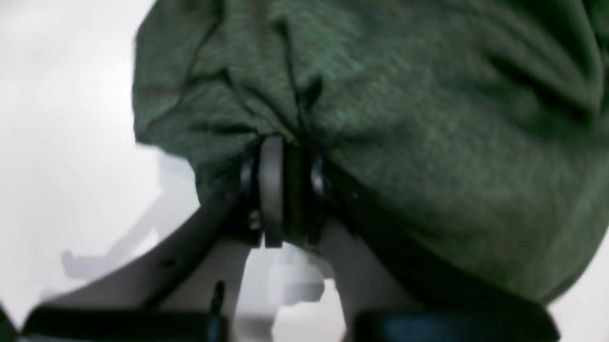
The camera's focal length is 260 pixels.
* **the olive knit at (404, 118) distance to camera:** 11.0cm
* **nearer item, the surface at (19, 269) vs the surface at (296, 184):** the surface at (296, 184)
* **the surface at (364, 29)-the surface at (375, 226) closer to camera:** the surface at (375, 226)
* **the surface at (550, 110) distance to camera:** 11.5cm
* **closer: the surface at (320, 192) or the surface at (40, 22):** the surface at (320, 192)
